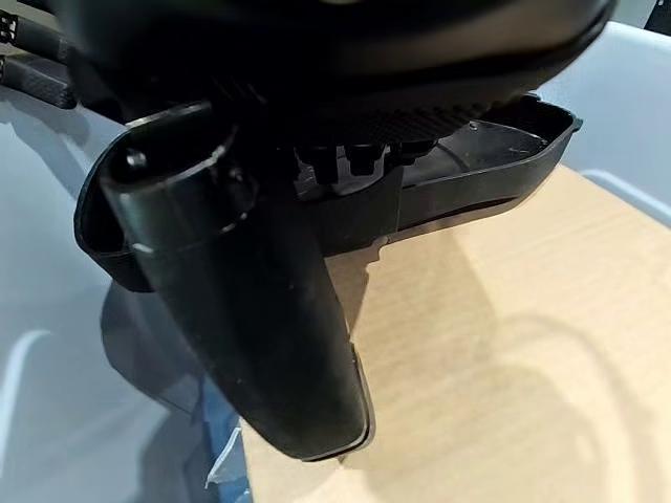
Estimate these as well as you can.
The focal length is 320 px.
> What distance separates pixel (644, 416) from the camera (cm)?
11.0 cm.
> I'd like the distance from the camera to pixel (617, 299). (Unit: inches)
5.8 in.
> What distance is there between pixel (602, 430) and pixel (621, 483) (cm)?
1.6 cm.
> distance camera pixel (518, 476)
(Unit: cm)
9.9 cm.
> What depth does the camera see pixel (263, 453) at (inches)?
4.0 in.
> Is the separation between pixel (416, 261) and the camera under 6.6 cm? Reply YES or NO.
NO.
